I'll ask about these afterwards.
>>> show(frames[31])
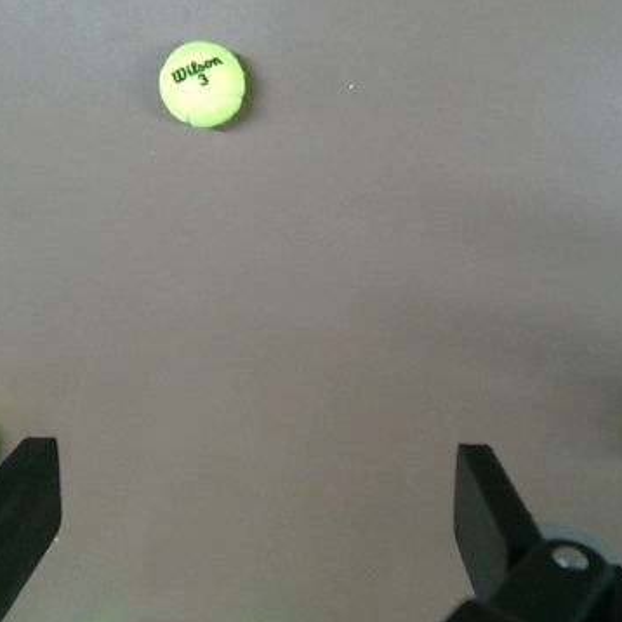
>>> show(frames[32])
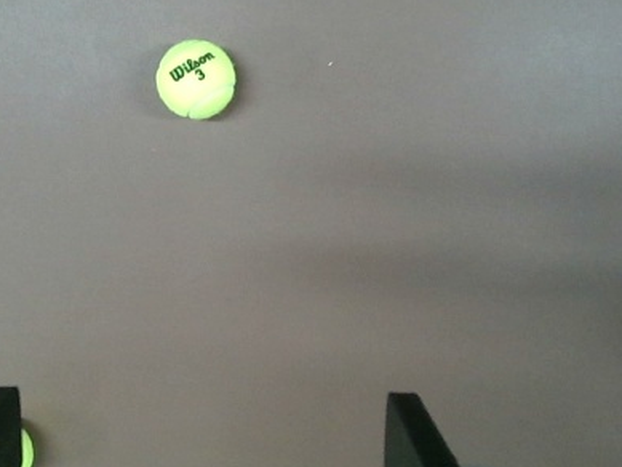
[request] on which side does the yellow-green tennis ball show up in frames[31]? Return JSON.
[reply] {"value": "left"}
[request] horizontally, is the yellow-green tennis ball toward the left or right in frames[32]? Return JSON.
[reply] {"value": "left"}
